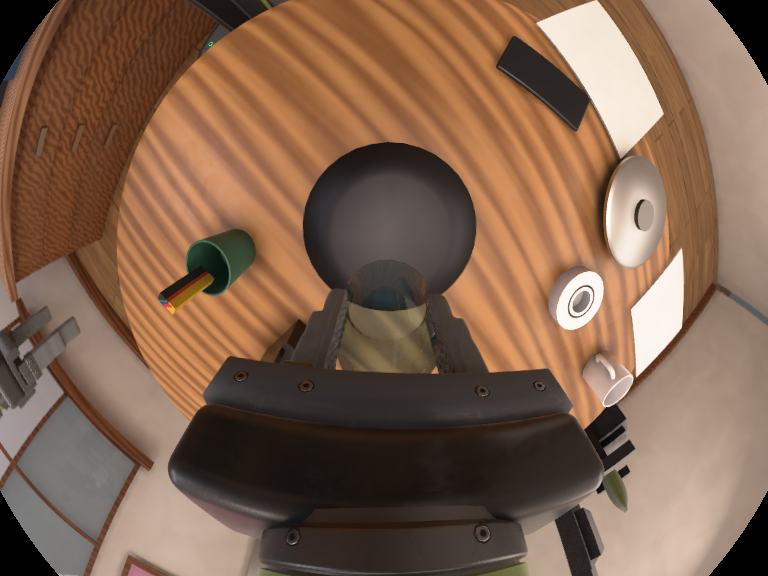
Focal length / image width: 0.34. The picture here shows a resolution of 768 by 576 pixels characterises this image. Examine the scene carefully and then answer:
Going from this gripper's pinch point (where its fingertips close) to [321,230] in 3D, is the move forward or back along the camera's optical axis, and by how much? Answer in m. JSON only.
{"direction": "forward", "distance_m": 0.138}

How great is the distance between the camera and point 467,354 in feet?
0.341

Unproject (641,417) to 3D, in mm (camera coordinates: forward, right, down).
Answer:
(1286, 2265, 1139)

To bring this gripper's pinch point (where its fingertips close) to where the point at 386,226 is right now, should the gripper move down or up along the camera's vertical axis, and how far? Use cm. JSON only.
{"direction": "up", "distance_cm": 8.2}

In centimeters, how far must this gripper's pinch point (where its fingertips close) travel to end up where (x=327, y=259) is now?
17.6

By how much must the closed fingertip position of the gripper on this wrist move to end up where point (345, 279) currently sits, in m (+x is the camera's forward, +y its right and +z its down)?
(0.164, -0.050, -0.022)

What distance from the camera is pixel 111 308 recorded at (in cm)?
123.7

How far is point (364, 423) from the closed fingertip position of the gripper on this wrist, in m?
0.108

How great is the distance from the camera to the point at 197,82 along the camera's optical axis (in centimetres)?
22.2

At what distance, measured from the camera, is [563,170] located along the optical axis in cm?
27.8

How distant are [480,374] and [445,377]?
0.039 ft

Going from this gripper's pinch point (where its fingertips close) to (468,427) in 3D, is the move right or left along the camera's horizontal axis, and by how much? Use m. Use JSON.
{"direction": "right", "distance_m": 0.019}

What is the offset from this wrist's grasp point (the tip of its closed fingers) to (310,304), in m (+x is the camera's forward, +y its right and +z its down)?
(0.201, -0.107, 0.013)

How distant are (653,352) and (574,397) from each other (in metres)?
0.293

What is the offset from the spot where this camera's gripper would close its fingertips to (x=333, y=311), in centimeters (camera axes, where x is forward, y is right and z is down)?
(-3.1, -2.8, 0.1)

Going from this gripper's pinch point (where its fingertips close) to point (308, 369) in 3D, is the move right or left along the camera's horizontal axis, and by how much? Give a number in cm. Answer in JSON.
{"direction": "left", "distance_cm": 2.5}

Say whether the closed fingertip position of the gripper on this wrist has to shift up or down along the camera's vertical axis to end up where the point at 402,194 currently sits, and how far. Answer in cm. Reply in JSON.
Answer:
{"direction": "up", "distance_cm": 11.7}

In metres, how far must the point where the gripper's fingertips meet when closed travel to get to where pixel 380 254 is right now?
0.157

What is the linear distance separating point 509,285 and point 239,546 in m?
2.228

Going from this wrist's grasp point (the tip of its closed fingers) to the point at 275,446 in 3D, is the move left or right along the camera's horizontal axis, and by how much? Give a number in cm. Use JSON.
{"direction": "left", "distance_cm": 2.6}
